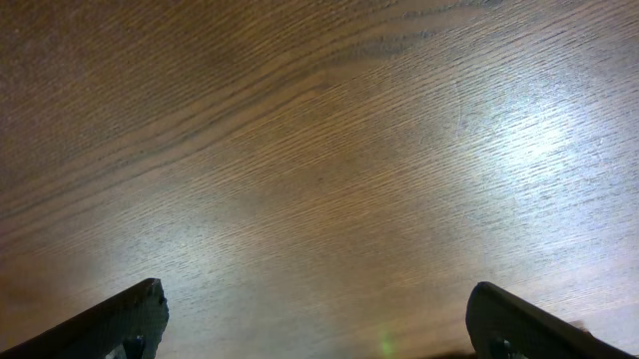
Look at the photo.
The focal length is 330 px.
> How far is the surface at <288, 272> from me, looking through this camera? Answer in a sentence.
It's roughly 10.7 inches from the lens.
> For the log: distance between the surface at <288, 272> and the surface at <282, 203>? Tell me briefly.
approx 2.8 inches
> Need the closer of the surface at <370, 96> and the surface at <282, 203> to the camera. Answer in a sentence.
The surface at <370, 96> is closer to the camera.
